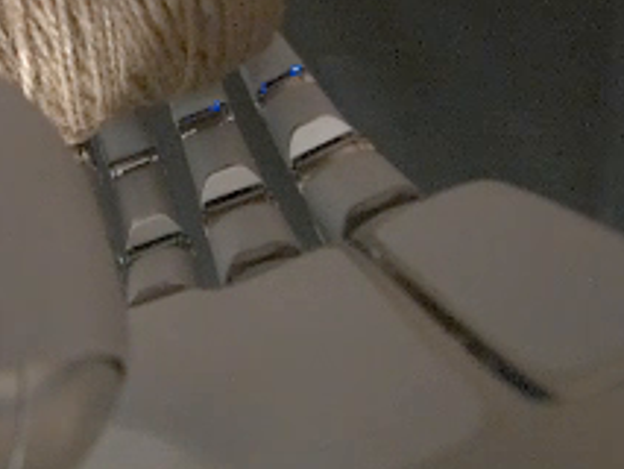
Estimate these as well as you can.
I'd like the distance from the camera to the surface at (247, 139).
5.4 in

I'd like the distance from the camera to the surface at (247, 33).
5.0 in

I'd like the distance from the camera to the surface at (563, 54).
15.7 in

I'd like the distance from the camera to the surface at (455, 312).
2.9 in

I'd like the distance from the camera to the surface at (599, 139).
15.3 in

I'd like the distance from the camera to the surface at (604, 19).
15.3 in

